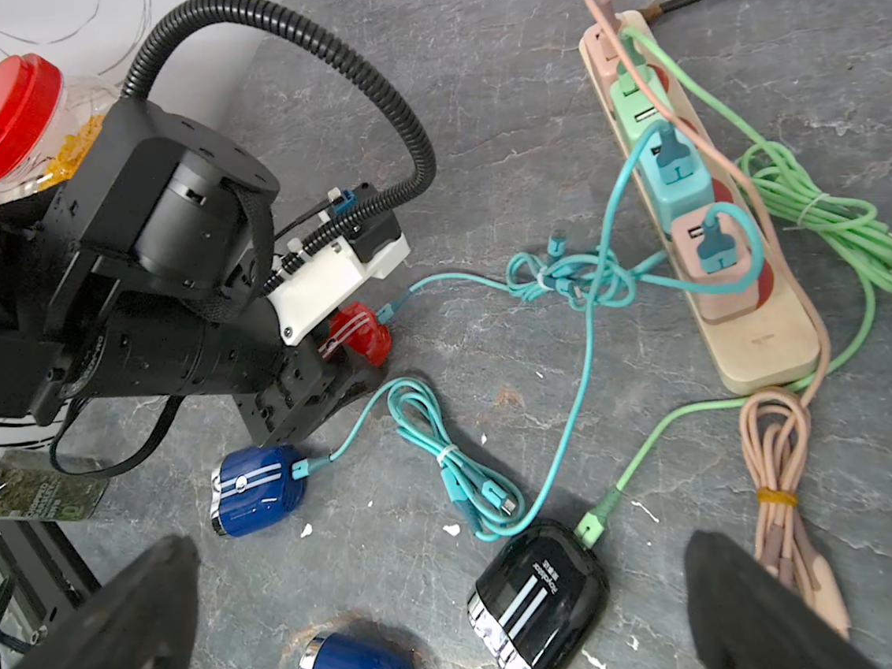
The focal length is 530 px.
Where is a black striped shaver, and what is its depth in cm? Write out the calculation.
Pixel: (537, 607)
Endpoints: (493, 656), (586, 547)
Apparent span = sqrt((586 - 493)^2 + (656 - 547)^2) = 143 px
Actual span ≈ 6.8 cm
Depth = focal length * actual span / apparent span = 530 * 6.8 / 143 = 25.2 cm
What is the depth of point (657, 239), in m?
0.336
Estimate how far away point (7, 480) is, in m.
0.438
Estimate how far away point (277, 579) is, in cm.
37.8
